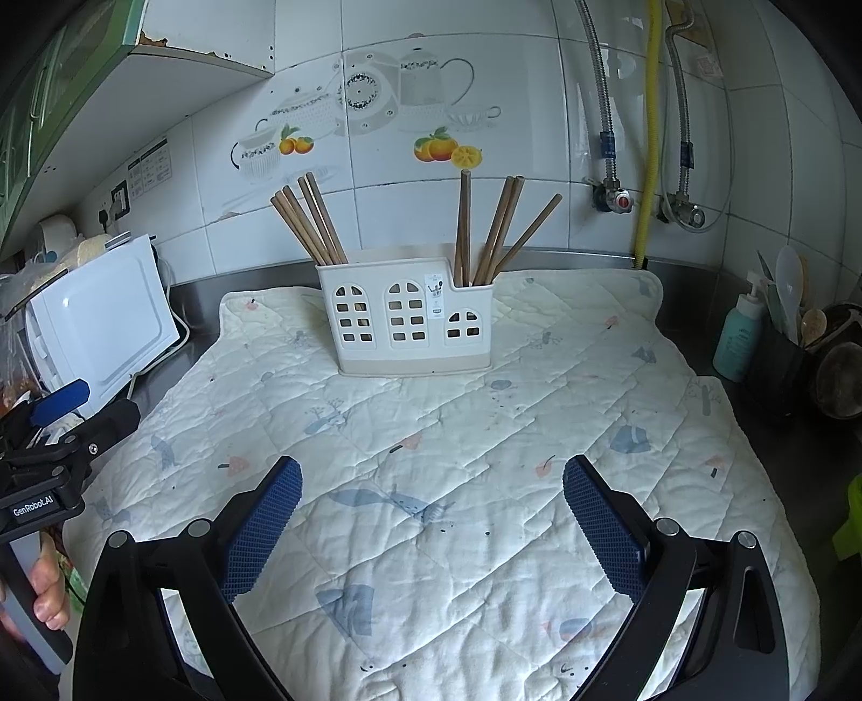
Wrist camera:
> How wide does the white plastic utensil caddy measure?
18.7 centimetres
